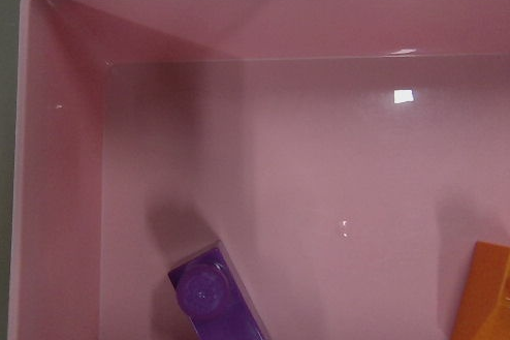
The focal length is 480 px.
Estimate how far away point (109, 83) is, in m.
0.317
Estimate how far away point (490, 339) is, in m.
0.262
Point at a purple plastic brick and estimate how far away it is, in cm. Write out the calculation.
Pixel: (212, 296)
Edges: (200, 337), (253, 311)
Size in pixels = √((253 - 200)² + (337 - 311)²) = 59 px
True size ≈ 3.1 cm
Depth = focal length · true size / size in pixels = 480 · 3.1 / 59 = 25.2 cm
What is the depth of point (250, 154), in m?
0.308
